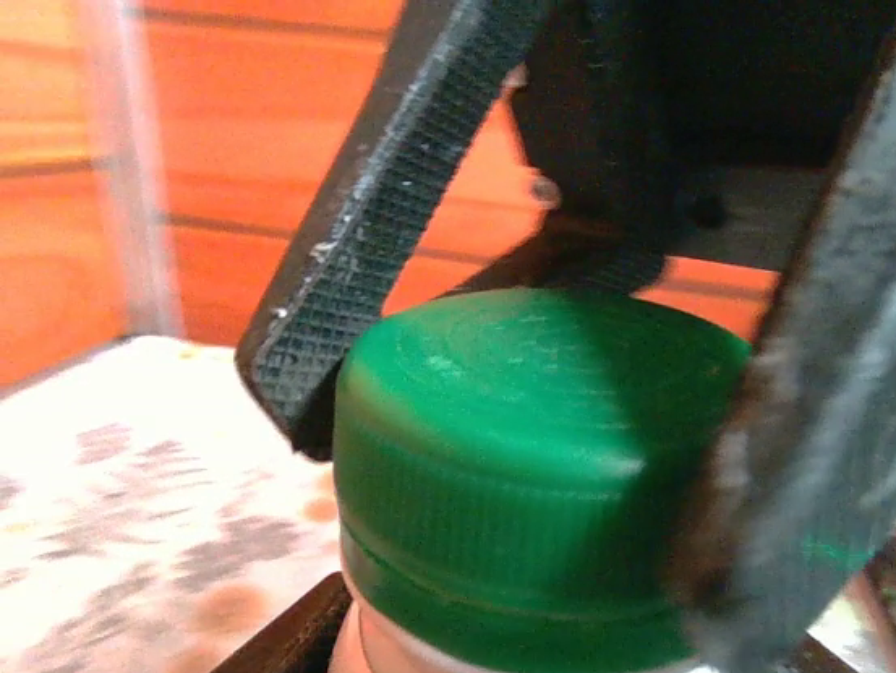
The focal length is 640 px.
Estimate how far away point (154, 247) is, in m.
0.717
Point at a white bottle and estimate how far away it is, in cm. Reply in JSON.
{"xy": [509, 647], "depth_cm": 5.6}
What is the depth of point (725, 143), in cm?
10.7
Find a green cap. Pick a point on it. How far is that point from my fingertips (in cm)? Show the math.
Where the fingertips would meet: pixel (530, 606), depth ~ 9.6 cm
Green cap: pixel (524, 430), depth ~ 5.0 cm
Ahead = object depth - fingertip depth = 5.0 - 9.6 = -4.6 cm
Right of the fingertips ~ -0.1 cm
Down from the fingertips ~ -3.0 cm
Total distance = sqrt(ahead**2 + right**2 + down**2) = sqrt((-4.6)**2 + (-0.1)**2 + (-3.0)**2) = 5.5 cm
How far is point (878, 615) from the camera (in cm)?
41.7
